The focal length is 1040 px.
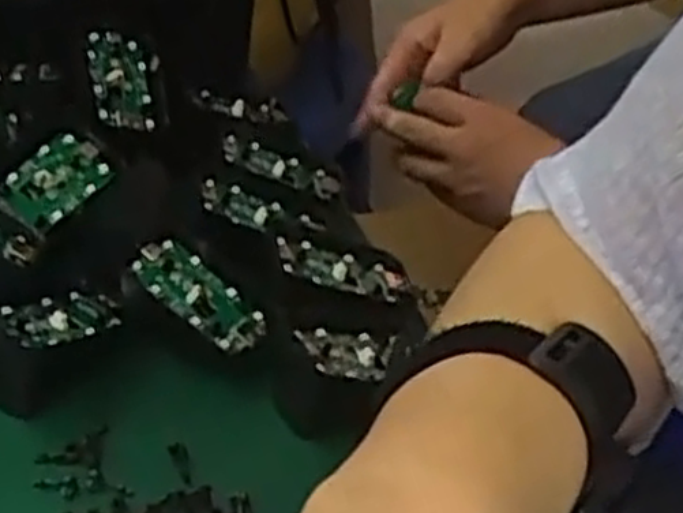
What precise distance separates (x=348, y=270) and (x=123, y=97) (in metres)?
0.147

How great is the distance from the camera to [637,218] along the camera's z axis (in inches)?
12.73

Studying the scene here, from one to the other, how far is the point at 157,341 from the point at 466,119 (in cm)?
41.7

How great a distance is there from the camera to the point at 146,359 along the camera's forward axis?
42.2 centimetres

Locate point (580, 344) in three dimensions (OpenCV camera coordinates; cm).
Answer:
(6.9, 2.7, 31.4)

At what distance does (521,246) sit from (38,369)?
196 millimetres

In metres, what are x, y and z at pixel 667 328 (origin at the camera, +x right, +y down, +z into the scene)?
(0.099, 0.023, 0.332)

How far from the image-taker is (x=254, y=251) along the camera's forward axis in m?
0.472

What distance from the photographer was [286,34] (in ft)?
3.902

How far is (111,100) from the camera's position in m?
0.511

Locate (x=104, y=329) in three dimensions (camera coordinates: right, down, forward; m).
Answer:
(-0.099, 0.030, 0.423)

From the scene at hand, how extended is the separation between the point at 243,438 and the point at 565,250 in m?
0.147

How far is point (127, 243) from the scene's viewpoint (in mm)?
455

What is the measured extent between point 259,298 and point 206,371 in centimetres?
4.5

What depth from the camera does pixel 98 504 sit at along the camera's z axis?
1.212 ft

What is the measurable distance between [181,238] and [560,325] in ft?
0.635

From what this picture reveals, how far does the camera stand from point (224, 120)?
54.5 centimetres

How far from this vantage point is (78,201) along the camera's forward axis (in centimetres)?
46.3
